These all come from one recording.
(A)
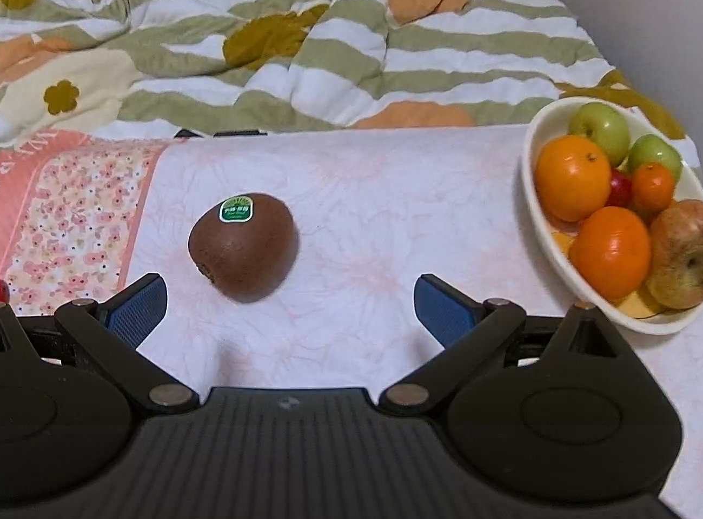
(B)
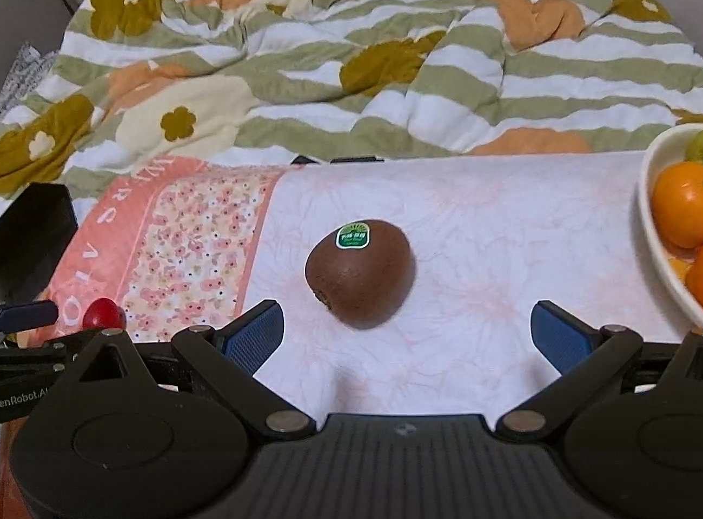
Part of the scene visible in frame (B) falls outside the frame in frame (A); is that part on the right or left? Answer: left
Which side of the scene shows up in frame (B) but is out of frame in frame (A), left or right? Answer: left
